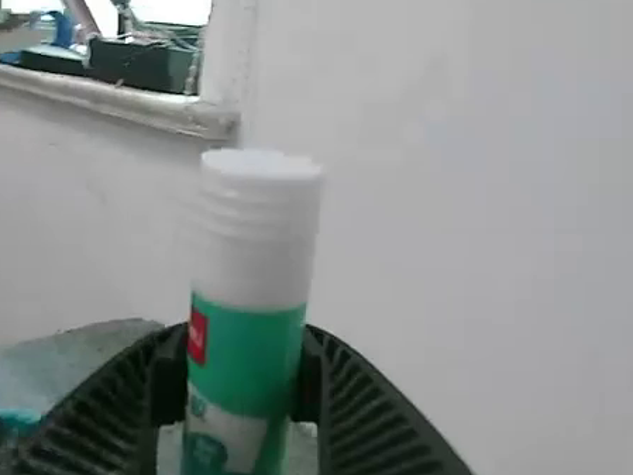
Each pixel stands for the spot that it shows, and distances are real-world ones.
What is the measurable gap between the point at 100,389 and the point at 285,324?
0.105 ft

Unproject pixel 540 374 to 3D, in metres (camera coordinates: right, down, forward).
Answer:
(0.154, 0.094, 0.455)

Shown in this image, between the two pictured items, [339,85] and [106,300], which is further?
[106,300]

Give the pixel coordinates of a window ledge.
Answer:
[99,90]

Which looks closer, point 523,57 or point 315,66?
point 523,57

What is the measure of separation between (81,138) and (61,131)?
1.91 inches

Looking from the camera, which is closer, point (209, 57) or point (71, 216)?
point (209, 57)

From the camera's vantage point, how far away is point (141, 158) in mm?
705

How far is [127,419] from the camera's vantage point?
0.10m

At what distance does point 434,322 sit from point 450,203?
0.309 feet

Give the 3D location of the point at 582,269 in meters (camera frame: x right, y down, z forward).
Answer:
(0.173, 0.021, 0.427)

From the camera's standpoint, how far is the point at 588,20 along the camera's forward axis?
0.41m

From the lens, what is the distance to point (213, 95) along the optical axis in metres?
0.62

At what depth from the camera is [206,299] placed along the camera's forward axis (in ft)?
0.36

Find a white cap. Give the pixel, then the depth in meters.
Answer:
(255,240), 0.105 meters

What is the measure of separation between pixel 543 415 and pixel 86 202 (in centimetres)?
58.0

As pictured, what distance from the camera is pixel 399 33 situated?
0.50 meters

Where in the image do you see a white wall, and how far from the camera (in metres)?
[492,155], 0.459 metres

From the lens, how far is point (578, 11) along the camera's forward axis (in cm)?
41.6

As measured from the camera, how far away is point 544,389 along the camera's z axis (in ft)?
1.49
